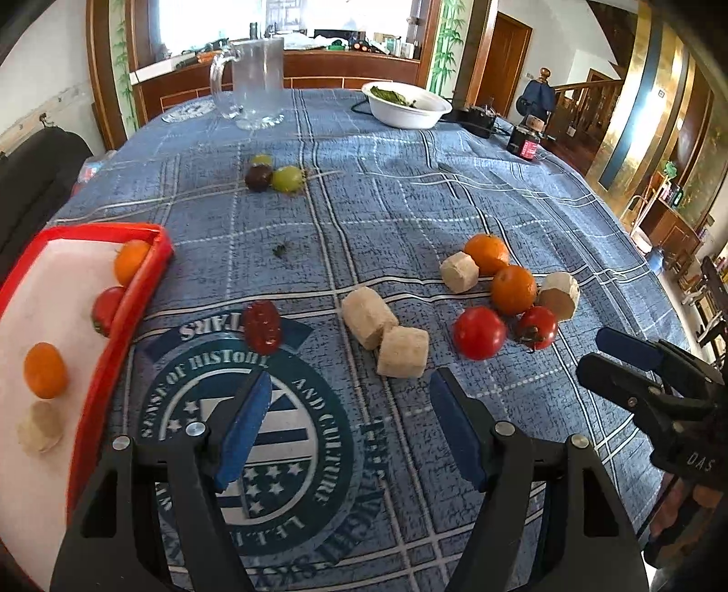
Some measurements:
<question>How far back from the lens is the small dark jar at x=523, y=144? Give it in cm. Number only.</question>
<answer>39.3</answer>
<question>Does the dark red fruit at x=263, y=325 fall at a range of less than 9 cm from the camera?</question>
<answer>No</answer>
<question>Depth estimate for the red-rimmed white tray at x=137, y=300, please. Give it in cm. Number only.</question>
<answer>13.4</answer>
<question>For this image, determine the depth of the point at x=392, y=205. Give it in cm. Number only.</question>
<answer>24.6</answer>
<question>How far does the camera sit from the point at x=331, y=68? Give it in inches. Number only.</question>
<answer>31.6</answer>
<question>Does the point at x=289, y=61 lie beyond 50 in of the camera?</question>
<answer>No</answer>
